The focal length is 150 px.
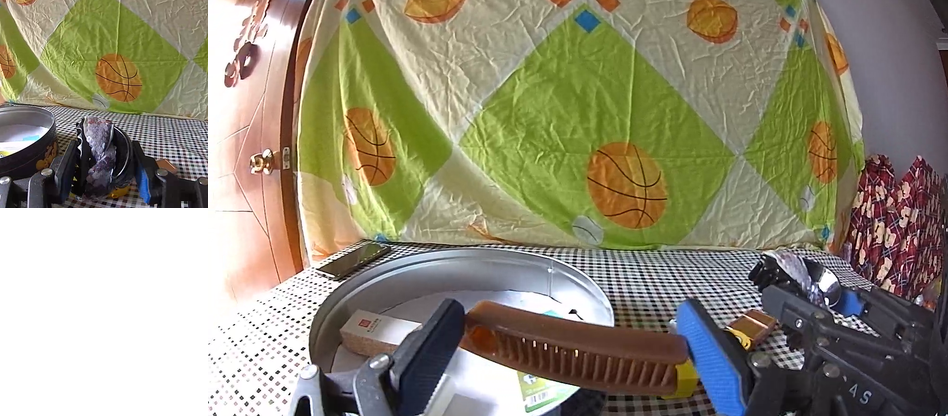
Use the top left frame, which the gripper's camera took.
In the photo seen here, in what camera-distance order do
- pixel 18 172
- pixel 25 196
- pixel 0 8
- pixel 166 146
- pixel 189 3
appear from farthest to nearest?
pixel 0 8 → pixel 189 3 → pixel 166 146 → pixel 18 172 → pixel 25 196

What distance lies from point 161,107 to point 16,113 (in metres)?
0.465

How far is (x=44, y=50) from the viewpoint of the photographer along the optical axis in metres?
0.493

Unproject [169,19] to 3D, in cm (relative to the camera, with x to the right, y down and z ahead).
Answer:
(21.0, -27.1, 37.8)

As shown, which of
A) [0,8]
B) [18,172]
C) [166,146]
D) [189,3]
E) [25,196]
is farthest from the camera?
[0,8]

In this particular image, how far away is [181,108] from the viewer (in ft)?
1.502

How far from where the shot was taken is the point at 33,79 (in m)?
0.550

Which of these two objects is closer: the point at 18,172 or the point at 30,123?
the point at 18,172

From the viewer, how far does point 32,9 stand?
44.6 cm

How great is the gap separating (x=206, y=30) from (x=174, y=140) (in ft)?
1.251

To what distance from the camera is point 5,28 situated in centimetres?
49.4

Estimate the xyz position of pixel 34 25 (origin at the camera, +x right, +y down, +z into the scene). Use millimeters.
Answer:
(-271, -310, 464)

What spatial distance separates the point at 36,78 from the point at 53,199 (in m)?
0.571

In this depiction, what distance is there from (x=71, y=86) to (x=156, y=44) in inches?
13.07

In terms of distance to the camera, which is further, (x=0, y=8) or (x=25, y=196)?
(x=0, y=8)

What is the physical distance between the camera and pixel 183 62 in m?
0.408

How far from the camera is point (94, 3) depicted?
0.408 meters

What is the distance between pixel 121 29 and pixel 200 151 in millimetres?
417

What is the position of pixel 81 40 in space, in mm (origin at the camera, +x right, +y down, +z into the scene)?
(-73, -213, 452)

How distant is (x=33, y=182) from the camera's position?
60 millimetres

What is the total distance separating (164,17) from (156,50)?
120 millimetres

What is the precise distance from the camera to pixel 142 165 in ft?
0.263

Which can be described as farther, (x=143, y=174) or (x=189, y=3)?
(x=189, y=3)
